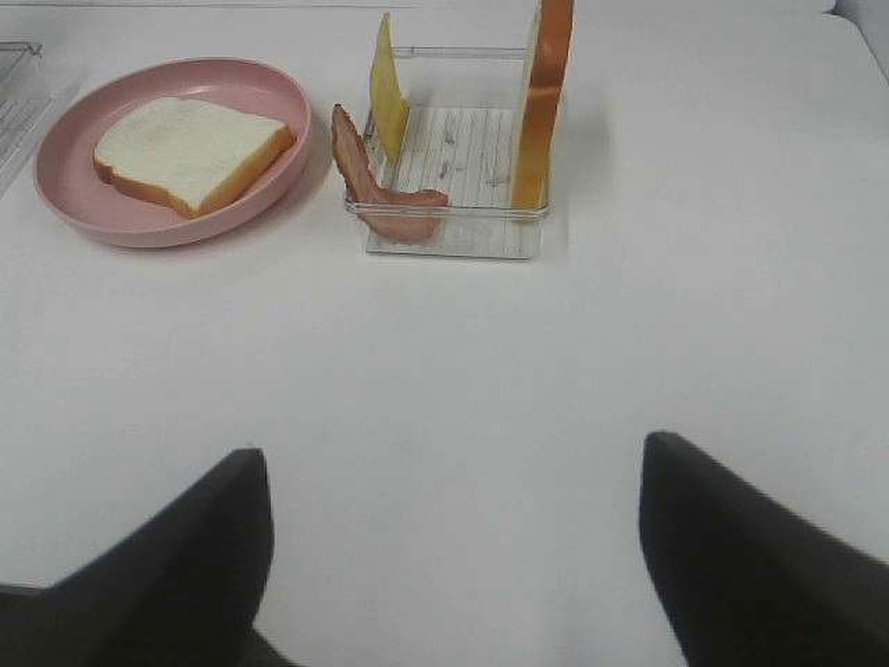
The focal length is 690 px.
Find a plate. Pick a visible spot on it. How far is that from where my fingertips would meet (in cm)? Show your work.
Where the fingertips would meet: pixel (445, 488), depth ≈ 12.0 cm
Plate: pixel (252, 86), depth ≈ 58.8 cm
Forward = object depth - fingertip depth = 58.8 - 12.0 = 46.8 cm
Right of the fingertips ≈ -16.2 cm
Down from the fingertips ≈ -21.7 cm
Distance = √(forward² + right² + down²) = √(46.8² + (-16.2)² + (-21.7)²) = 54.1 cm
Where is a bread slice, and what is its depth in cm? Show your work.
Pixel: (184, 153)
Edges: (103, 133), (258, 176)
Apparent size = √((258 - 103)² + (176 - 133)²) = 161 px
Real size ≈ 13.0 cm
Depth = focal length × real size / apparent size = 690 × 13.0 / 161 = 55.7 cm
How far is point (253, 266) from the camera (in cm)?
47.9
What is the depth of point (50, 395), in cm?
41.9
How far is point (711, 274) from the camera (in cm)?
45.5
